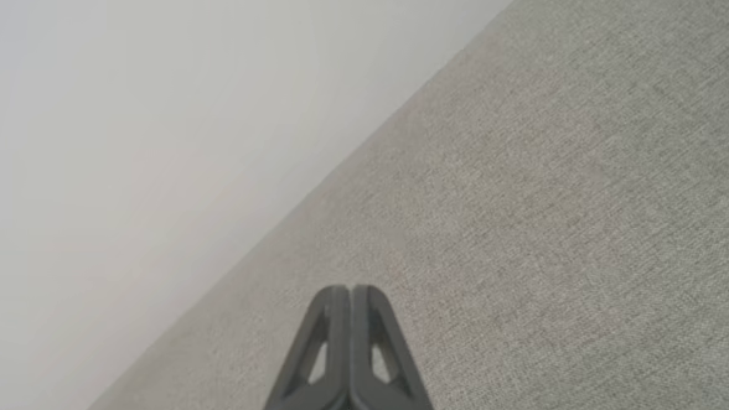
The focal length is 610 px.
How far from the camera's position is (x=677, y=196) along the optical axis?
20.5cm

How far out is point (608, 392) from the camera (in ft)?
0.610

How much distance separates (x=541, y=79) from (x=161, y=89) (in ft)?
1.142

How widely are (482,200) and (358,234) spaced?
8.8 centimetres

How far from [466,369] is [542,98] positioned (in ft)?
0.443

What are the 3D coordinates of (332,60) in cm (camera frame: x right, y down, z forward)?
(-2.8, -12.7, 54.2)

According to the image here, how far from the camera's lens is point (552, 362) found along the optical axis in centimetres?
20.4

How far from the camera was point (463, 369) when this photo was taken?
0.229m

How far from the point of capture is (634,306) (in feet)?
0.638

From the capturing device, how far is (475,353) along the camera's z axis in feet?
0.752

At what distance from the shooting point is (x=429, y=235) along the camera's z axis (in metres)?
0.292

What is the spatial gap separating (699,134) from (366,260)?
165mm

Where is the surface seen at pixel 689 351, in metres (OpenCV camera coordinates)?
(0.091, 0.041, 0.175)

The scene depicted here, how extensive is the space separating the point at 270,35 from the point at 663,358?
0.427m

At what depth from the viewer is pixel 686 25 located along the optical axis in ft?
0.820

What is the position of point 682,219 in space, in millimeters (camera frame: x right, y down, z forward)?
(101, 5, 199)

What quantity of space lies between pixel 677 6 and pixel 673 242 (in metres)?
0.121

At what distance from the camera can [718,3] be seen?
0.805 ft
